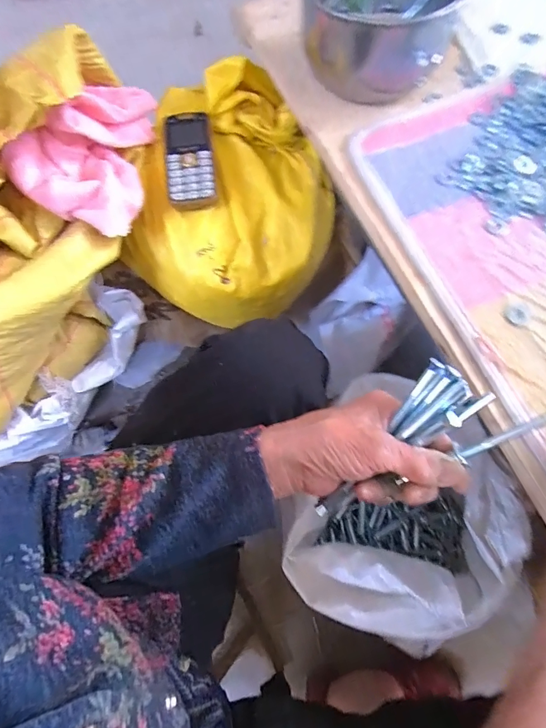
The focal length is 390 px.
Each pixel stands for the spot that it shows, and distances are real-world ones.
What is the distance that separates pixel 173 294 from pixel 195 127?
20.0cm

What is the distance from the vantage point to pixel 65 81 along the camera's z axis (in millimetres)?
371

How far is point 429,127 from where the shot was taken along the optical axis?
401 mm

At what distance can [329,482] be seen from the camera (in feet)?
0.937

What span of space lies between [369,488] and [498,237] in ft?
0.843

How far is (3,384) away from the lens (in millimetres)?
465

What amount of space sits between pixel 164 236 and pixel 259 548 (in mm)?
609

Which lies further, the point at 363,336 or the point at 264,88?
the point at 363,336

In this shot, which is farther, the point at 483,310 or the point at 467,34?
the point at 467,34

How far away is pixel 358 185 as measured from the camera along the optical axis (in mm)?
378

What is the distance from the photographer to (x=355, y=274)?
54.3 centimetres

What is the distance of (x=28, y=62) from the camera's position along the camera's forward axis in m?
0.362

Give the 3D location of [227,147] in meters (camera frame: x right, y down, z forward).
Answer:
(-0.056, -0.270, 0.477)

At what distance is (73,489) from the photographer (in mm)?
301

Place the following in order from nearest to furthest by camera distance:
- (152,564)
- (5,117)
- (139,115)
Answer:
(152,564), (5,117), (139,115)

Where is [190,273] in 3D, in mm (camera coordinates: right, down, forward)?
(-97, -107, 460)

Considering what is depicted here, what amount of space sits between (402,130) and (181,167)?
0.250 m

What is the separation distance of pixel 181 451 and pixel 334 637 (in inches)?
24.45

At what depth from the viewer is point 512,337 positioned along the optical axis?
318 millimetres

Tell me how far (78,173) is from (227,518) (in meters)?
0.391

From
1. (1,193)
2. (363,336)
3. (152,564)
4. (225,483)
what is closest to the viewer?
(225,483)

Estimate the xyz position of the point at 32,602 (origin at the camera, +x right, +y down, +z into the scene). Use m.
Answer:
(-0.136, 0.134, 0.235)
